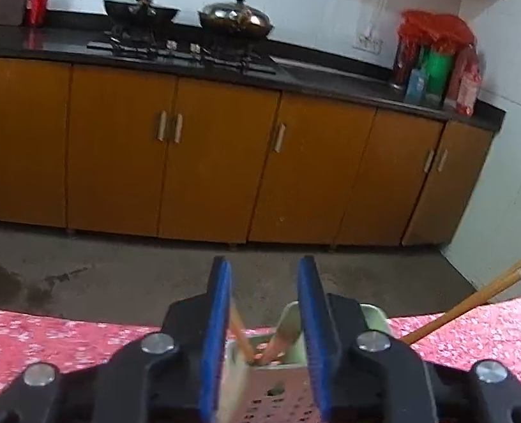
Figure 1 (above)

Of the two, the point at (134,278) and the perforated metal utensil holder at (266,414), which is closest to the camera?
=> the perforated metal utensil holder at (266,414)
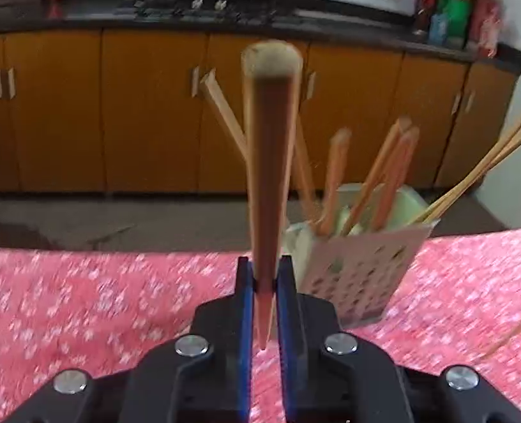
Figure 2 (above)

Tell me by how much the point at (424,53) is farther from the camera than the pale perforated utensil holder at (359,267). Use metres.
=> approx. 1.12 meters
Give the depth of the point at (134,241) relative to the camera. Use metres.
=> approx. 1.42 meters
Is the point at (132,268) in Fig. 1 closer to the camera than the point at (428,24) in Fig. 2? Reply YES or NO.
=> YES
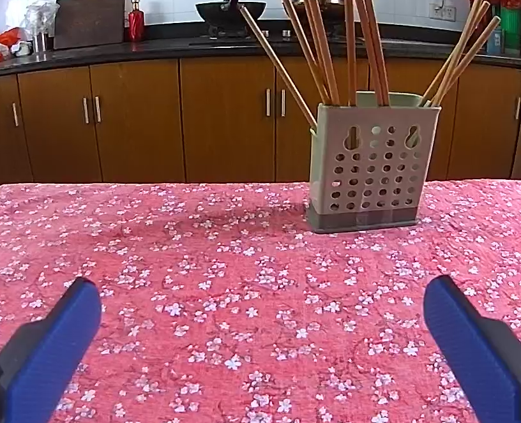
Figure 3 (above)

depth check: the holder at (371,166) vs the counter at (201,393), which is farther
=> the holder
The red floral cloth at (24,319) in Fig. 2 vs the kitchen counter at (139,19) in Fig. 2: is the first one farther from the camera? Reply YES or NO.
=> NO
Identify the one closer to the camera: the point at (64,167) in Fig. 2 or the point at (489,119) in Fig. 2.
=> the point at (64,167) in Fig. 2
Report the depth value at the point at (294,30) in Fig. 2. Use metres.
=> approx. 1.32 meters
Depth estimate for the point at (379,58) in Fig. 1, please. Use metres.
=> approx. 2.00 meters
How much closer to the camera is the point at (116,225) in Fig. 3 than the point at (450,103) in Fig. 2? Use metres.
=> 1.20 meters
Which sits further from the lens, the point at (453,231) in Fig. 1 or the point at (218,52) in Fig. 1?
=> the point at (453,231) in Fig. 1
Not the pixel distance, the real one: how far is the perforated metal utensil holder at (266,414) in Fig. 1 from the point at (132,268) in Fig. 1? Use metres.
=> approx. 1.28 meters
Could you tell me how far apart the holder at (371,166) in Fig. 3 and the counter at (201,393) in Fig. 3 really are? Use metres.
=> approx. 0.28 meters
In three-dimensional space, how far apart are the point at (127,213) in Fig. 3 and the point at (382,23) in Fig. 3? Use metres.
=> approx. 1.94 meters
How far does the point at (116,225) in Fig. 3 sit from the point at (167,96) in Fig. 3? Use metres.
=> approx. 1.18 meters
